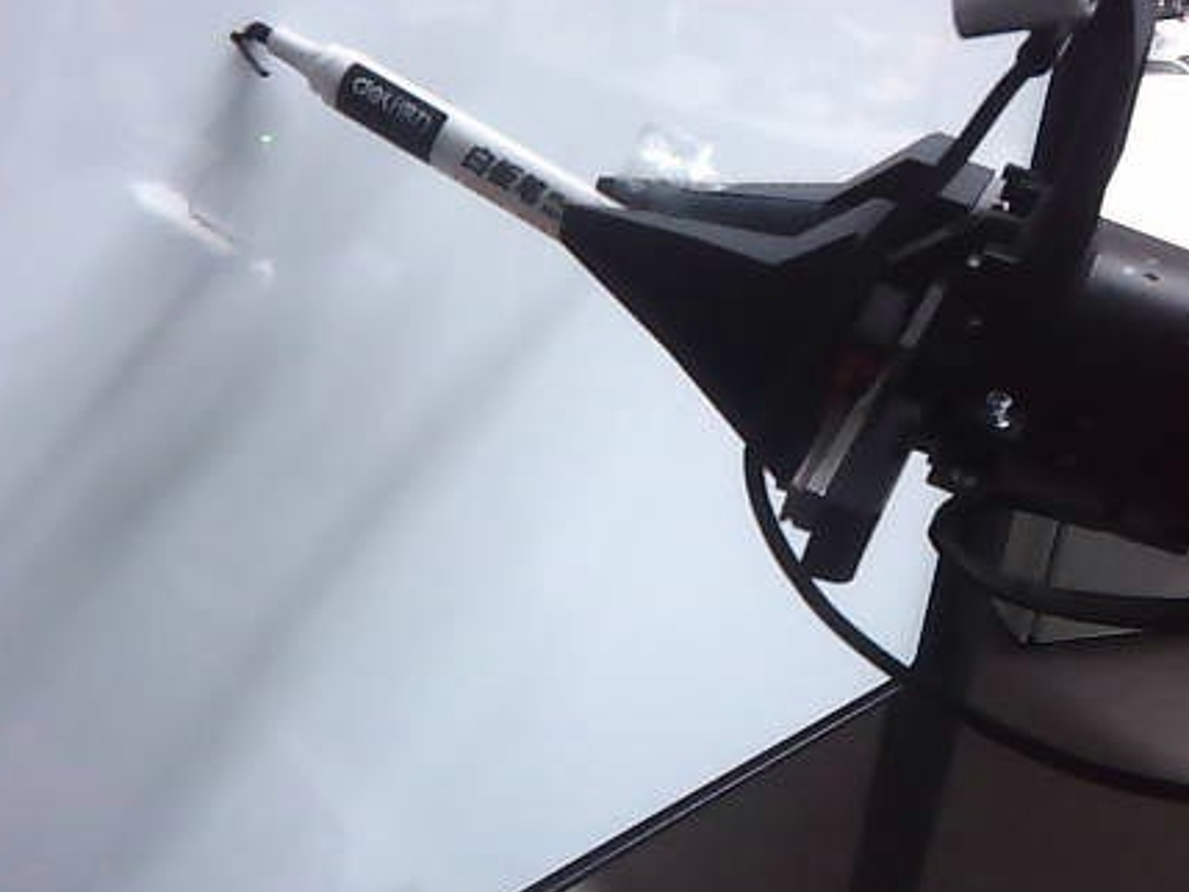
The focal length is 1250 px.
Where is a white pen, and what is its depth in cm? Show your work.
Position in the image: (361, 90)
Opposite edges: (247, 26), (563, 204)
Size in pixels = √((563 − 247)² + (204 − 26)²) = 363 px
Actual size ≈ 9.4 cm
Depth = focal length × actual size ÷ size in pixels = 1250 × 9.4 ÷ 363 = 32.4 cm
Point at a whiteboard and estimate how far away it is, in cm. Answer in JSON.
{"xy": [170, 588], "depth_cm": 38.7}
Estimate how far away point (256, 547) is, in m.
0.400
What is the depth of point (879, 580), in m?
0.653
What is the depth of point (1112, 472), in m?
0.256
